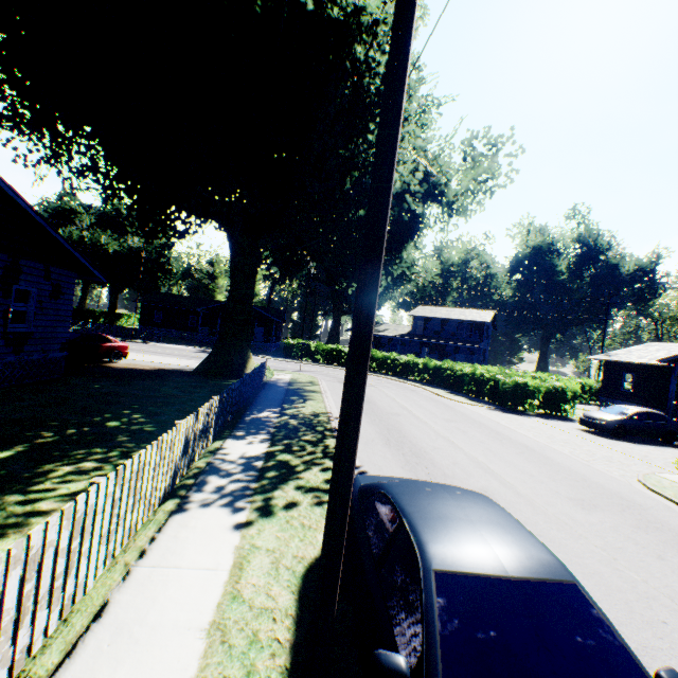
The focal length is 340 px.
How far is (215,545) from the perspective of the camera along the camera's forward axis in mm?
4809

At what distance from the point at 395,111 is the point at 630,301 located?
319 ft

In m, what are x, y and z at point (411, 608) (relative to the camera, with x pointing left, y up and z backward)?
(-0.55, -2.03, -2.55)

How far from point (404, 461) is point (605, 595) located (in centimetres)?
513

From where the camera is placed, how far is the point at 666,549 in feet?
21.7

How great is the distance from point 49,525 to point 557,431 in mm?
19679

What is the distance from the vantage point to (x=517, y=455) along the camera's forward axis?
11820mm

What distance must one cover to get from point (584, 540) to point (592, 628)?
5262 mm

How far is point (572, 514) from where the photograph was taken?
25.0 feet

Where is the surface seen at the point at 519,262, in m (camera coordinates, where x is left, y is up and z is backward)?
(-38.76, 16.48, -72.75)

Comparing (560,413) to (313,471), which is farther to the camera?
(560,413)

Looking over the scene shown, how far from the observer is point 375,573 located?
3188 millimetres

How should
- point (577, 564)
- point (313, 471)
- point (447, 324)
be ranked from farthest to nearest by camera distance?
point (447, 324) → point (313, 471) → point (577, 564)

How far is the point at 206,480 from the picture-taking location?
6.70m

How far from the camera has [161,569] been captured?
4215 millimetres

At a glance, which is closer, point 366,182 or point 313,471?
point 313,471

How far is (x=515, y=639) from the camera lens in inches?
90.4

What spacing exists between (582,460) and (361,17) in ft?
58.0

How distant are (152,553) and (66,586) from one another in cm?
116

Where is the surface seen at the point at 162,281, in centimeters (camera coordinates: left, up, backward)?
(3150, 1031, -6053)

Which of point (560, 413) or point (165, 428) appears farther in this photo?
point (560, 413)

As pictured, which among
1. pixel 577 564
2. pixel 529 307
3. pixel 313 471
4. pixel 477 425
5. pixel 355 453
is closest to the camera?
pixel 355 453

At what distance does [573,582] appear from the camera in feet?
9.16
